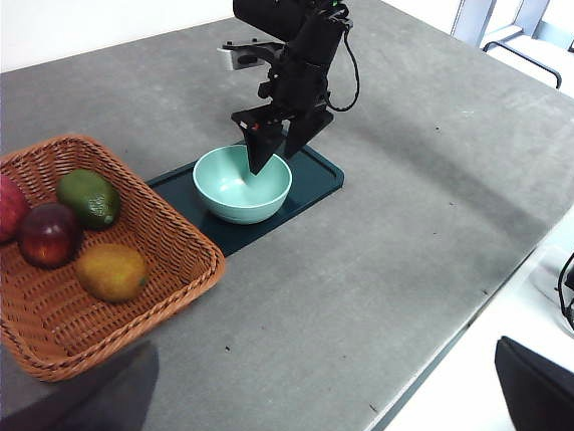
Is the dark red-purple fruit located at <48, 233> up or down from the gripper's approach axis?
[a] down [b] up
a

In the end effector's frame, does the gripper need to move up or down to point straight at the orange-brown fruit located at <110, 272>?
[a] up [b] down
b

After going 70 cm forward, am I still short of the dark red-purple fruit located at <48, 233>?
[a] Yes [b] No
b

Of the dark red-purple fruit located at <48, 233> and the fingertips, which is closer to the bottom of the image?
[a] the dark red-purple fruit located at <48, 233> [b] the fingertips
b

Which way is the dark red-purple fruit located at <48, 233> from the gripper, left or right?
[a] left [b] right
a

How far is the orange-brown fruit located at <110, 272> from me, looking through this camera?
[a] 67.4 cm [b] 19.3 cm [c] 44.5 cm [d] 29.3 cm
c

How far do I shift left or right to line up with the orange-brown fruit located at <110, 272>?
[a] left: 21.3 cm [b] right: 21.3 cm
a

